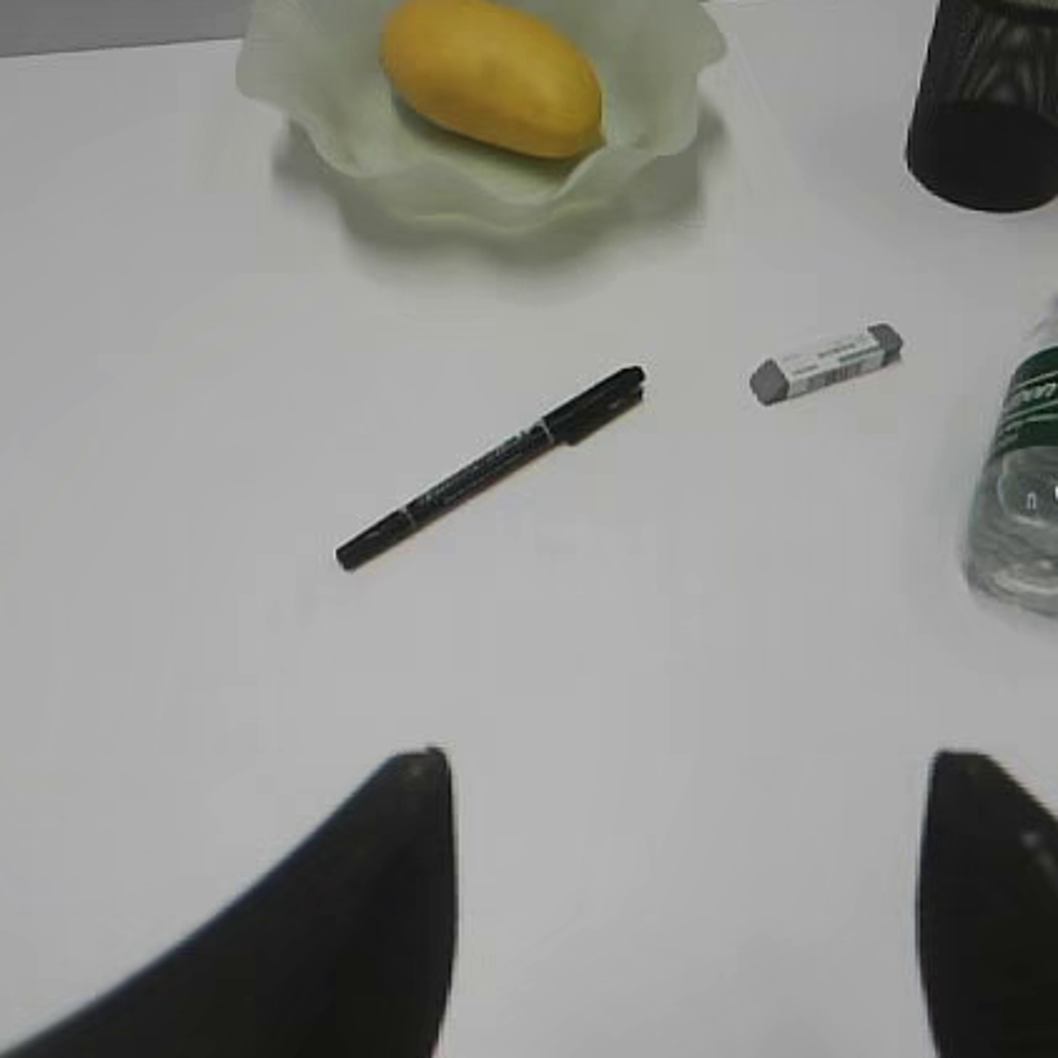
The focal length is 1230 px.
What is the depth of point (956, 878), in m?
0.10
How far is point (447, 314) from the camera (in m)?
0.53
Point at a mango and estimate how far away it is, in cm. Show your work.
Location: (487, 71)
Opposite edges: (381, 32), (600, 112)
Apparent size = √((600 − 381)² + (112 − 32)²) = 233 px
True size ≈ 11.1 cm
Depth = focal length × true size ÷ apparent size = 1230 × 11.1 ÷ 233 = 58.6 cm
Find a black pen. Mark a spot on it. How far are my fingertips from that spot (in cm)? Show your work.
Where the fingertips would meet: pixel (682, 832), depth ≈ 12.0 cm
Black pen: pixel (565, 427), depth ≈ 48.0 cm
Forward = object depth − fingertip depth = 48.0 − 12.0 = 36.0 cm
Right of the fingertips ≈ -3.9 cm
Down from the fingertips ≈ -6.3 cm
Total distance = √(forward² + right² + down²) = √(36.0² + (-3.9)² + (-6.3)²) = 36.8 cm
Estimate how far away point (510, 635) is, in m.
0.43
